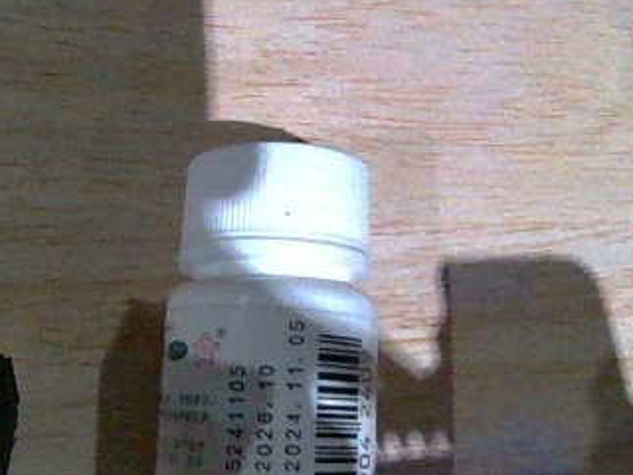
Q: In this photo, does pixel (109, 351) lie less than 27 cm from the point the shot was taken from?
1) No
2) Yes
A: 2
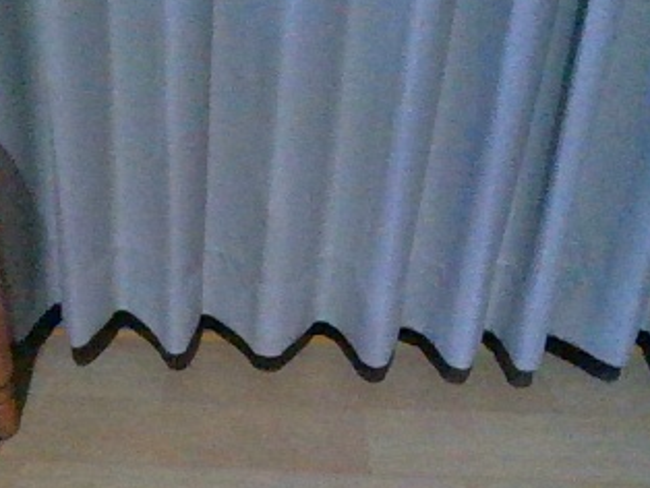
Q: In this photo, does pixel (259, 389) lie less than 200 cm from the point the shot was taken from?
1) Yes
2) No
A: 1
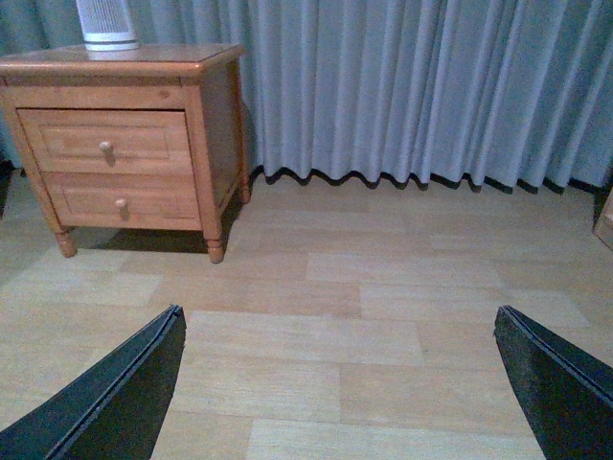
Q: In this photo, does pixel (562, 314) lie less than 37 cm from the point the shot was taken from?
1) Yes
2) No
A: 2
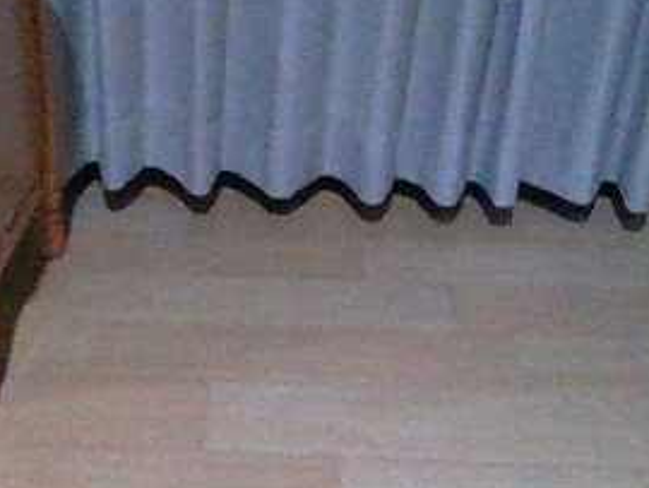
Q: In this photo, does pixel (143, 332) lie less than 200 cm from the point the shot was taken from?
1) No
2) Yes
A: 2
